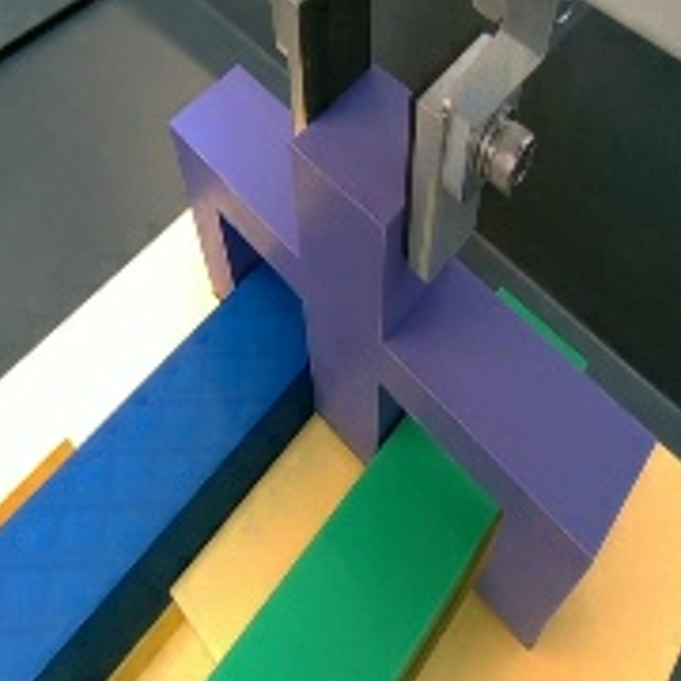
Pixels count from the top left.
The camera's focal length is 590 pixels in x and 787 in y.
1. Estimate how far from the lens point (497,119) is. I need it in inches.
4.4 in
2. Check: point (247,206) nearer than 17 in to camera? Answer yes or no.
yes
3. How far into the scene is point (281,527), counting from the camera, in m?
0.205 m
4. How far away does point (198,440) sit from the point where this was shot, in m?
0.190 m
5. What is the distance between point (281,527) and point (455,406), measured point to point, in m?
0.081 m
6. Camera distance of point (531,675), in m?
0.185 m
